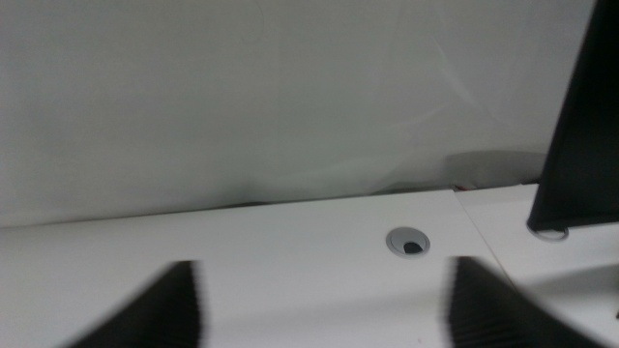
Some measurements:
lens-to-round grey grommet at pixel x=409, y=241 distance - 584 mm
more distant: the black upright post at pixel x=578, y=126 or point x=86, y=158 - point x=86, y=158
estimated depth of point x=359, y=25 - 534 mm
line length the black upright post at pixel x=578, y=126 to the round grey grommet at pixel x=409, y=241 - 251 mm
point x=597, y=65 observed depth - 367 mm
farther from camera (point x=616, y=206 vs point x=312, y=144) - point x=312, y=144
